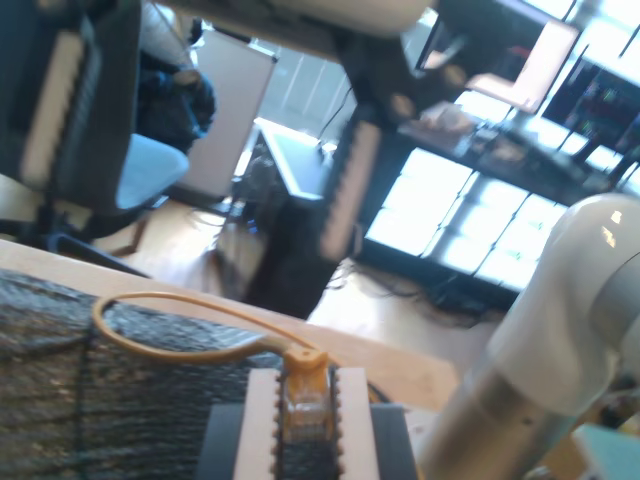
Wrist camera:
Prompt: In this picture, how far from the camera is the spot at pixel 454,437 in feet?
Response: 2 feet

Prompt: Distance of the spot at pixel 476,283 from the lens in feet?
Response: 10 feet

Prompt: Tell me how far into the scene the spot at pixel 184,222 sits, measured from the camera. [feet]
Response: 8 feet

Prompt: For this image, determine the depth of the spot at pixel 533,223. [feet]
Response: 9 feet

